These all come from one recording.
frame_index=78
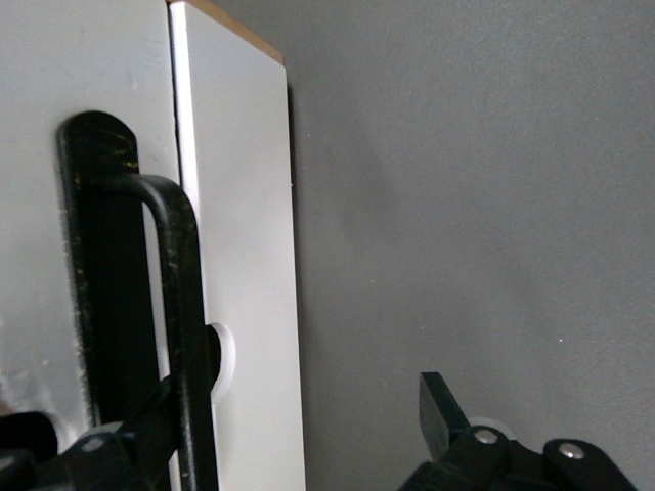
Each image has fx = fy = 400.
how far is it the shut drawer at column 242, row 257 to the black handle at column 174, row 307 84 mm
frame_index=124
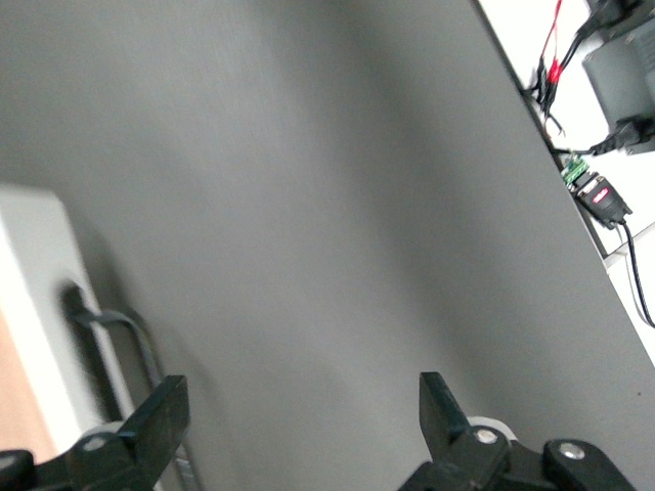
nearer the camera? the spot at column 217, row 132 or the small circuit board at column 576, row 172 the spot at column 217, row 132
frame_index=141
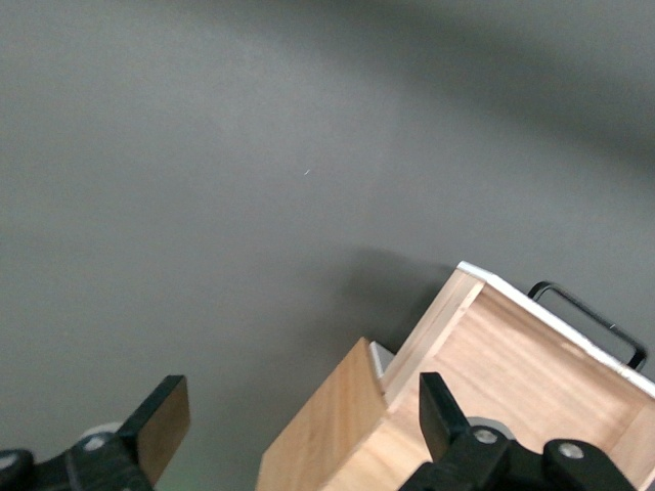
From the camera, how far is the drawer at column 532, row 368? 486 mm
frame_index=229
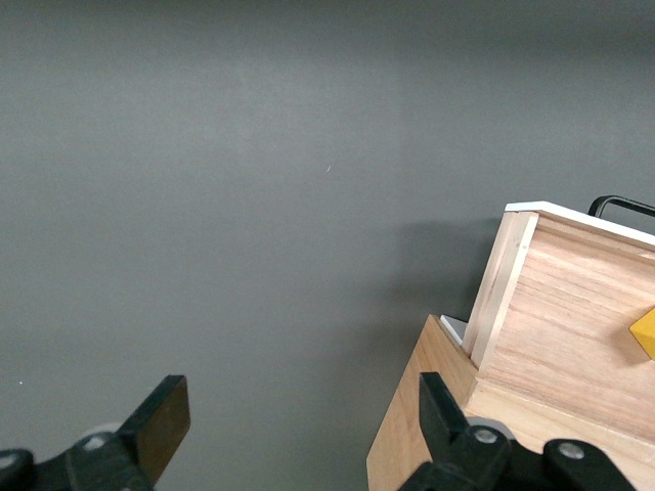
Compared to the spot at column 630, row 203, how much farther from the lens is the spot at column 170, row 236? 139 mm
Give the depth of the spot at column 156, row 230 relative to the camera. 574 mm
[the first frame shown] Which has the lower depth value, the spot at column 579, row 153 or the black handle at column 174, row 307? the black handle at column 174, row 307
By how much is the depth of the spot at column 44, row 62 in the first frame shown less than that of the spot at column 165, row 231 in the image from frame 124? 241 mm
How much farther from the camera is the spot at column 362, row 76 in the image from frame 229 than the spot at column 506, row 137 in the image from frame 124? 122 mm
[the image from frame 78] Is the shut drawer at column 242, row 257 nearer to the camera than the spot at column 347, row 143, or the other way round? the shut drawer at column 242, row 257
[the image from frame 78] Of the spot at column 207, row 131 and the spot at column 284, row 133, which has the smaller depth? the spot at column 207, row 131
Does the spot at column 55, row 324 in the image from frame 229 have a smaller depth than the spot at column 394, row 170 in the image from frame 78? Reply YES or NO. NO
